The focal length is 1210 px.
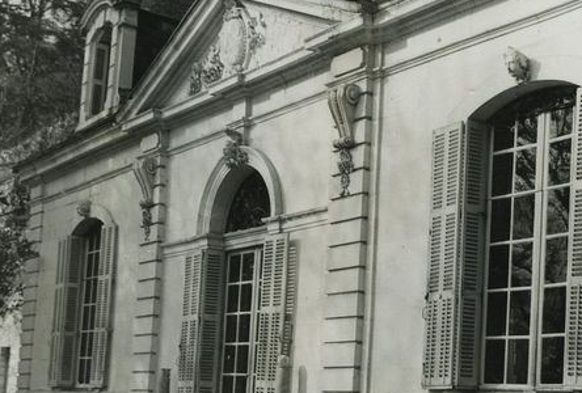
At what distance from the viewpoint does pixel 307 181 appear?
35.8 feet

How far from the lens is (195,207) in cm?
1283

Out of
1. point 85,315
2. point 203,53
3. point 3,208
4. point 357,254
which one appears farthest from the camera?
point 3,208

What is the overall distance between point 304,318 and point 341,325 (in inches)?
33.8

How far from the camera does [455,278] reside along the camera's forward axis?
862 cm

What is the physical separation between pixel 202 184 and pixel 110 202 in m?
2.74

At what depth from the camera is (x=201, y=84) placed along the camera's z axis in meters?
13.0

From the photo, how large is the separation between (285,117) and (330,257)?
184cm

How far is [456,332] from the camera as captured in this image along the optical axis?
8.51 meters

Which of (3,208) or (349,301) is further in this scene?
(3,208)

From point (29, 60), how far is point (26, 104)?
0.83 meters

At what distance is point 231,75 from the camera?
12295mm

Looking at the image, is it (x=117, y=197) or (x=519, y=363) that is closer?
(x=519, y=363)

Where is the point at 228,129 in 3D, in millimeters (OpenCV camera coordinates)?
(-615, -676, 12231)

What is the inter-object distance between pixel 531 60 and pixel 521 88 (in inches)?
8.9

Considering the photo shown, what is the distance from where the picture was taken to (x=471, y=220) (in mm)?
8701

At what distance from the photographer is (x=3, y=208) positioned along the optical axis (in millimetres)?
27573

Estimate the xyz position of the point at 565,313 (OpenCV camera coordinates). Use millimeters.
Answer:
(1802, 773, 7824)

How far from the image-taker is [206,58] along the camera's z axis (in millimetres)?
12930

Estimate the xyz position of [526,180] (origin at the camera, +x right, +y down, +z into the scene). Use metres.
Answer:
(1.67, -0.12, 8.46)

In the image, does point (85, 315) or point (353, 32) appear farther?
point (85, 315)

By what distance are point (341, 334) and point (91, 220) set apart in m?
6.69

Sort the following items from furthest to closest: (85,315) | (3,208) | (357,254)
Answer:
(3,208) → (85,315) → (357,254)
